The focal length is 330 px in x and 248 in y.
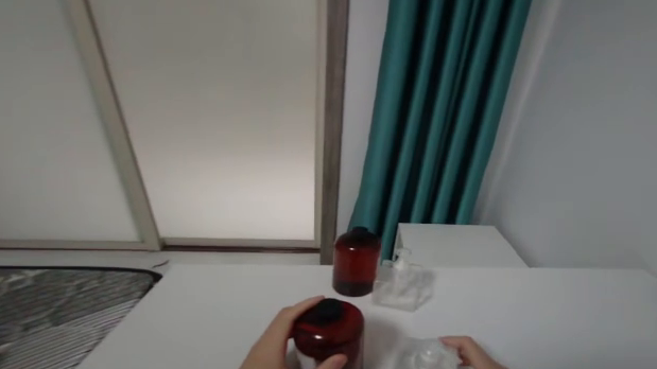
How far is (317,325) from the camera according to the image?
0.360 meters

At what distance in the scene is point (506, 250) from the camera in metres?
1.234

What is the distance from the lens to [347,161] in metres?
1.331

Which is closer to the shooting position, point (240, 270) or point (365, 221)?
point (365, 221)

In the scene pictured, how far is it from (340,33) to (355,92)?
0.240 m

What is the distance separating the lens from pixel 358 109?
1.177m

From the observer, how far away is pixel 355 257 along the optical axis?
0.516m

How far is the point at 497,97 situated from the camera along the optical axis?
1019mm

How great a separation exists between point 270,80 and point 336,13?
0.677m

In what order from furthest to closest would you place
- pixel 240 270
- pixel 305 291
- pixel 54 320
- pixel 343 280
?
pixel 240 270 > pixel 305 291 > pixel 54 320 > pixel 343 280

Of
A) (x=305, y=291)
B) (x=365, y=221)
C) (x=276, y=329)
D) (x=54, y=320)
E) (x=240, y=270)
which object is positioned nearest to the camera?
(x=276, y=329)

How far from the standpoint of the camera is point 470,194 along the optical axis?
4.093 feet

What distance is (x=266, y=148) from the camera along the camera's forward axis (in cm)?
187.8

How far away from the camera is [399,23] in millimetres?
939

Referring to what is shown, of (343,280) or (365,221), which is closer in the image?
(343,280)

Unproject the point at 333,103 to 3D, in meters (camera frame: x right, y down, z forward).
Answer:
(0.023, -0.395, 1.241)

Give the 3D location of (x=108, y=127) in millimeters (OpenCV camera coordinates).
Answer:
(-846, -302, 1552)

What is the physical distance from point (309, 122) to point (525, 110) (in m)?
1.073

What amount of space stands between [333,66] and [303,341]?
107.5cm

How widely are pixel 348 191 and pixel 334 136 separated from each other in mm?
316

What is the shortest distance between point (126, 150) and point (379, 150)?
1108mm

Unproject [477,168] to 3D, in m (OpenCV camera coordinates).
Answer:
(0.563, -0.079, 1.179)
